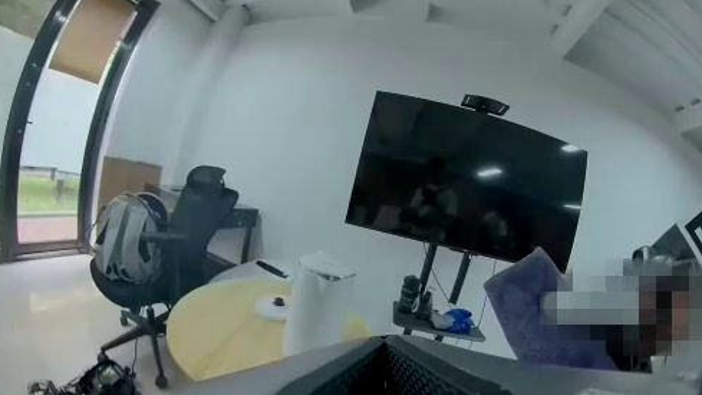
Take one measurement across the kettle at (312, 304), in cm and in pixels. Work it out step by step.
True size: about 13.1 cm
Opposite edges: (290, 301), (348, 311)
Size in pixels = sqrt((348 - 290)^2 + (311 - 301)^2) = 59 px
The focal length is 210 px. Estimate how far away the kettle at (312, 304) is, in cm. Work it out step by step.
Distance from the camera = focal length * true size / size in pixels = 210 * 13.1 / 59 = 46.6 cm
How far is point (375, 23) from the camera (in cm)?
143.9
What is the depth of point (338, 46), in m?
1.496
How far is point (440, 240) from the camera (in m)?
1.003
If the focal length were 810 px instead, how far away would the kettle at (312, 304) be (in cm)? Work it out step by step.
Distance from the camera = focal length * true size / size in pixels = 810 * 13.1 / 59 = 179.8 cm
